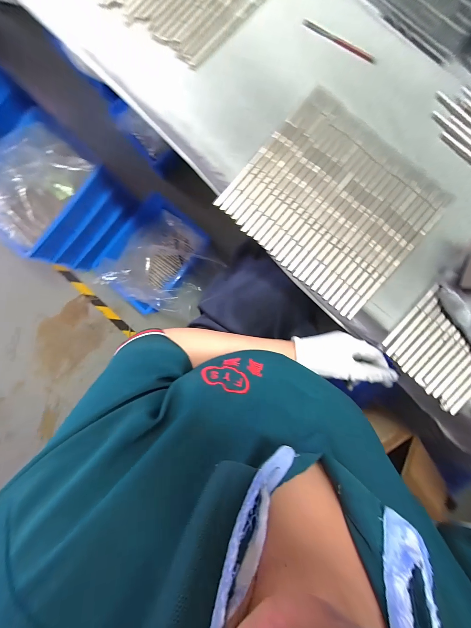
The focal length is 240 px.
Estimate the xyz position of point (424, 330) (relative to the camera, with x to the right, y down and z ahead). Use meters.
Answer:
(0.248, 0.022, 0.318)

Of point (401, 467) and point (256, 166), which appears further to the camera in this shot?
point (401, 467)

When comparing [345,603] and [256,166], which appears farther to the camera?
[256,166]

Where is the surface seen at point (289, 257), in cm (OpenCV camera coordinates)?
(7.1, -7.4, 32.1)

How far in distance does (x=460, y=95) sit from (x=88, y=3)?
20.68 inches

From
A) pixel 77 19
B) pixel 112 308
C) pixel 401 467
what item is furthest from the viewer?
pixel 112 308

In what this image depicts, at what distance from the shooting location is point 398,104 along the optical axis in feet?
1.074

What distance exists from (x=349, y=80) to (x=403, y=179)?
15.8 centimetres

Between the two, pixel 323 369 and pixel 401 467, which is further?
pixel 401 467

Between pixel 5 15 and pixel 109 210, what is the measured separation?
114.4 centimetres

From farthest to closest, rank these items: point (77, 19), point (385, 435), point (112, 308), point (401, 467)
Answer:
point (112, 308) → point (385, 435) → point (401, 467) → point (77, 19)

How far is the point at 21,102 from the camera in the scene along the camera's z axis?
79.6 centimetres

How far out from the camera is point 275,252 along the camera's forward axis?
322 mm

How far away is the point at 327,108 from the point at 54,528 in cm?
48.3

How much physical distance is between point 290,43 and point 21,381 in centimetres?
145.8

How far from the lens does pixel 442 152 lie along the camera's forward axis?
32.5 cm

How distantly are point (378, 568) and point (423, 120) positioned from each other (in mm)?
482

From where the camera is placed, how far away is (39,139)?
764 millimetres

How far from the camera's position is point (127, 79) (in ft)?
1.123

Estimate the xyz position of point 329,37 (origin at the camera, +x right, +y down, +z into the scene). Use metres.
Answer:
(0.130, -0.380, 0.334)

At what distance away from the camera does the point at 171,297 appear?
951mm

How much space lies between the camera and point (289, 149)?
0.325 m

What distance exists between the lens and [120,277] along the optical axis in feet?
2.891
